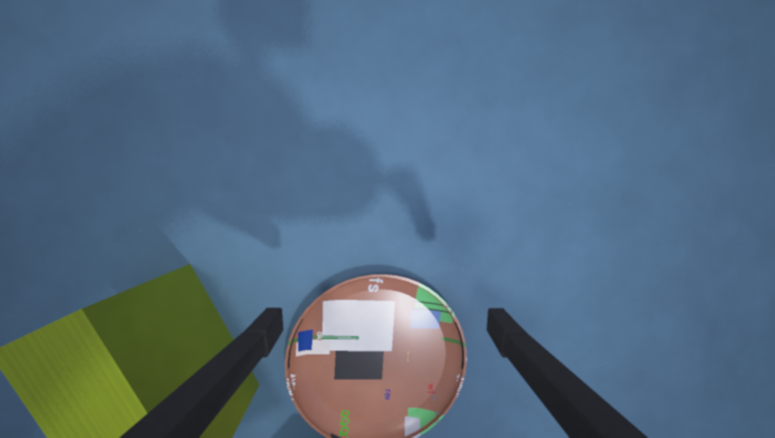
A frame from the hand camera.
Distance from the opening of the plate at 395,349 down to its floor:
0.4 in
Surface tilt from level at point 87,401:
0 deg
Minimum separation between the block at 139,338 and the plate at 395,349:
1.0 in
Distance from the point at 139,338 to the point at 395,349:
6.5 in
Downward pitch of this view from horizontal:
83 deg
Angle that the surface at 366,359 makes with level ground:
0 deg
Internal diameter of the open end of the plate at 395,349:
5.4 in
